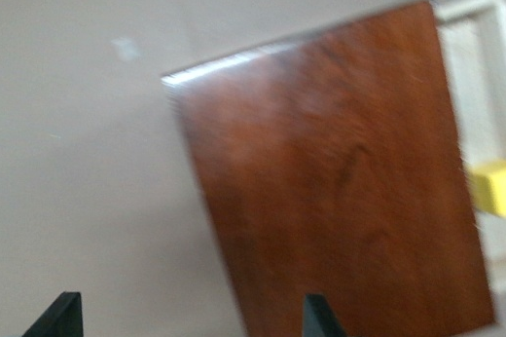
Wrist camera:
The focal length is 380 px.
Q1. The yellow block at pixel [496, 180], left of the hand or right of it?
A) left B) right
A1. B)

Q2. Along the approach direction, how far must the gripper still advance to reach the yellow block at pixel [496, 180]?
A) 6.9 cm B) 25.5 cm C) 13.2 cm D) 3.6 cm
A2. B)

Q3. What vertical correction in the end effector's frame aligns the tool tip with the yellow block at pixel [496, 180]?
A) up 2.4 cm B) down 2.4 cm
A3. A)

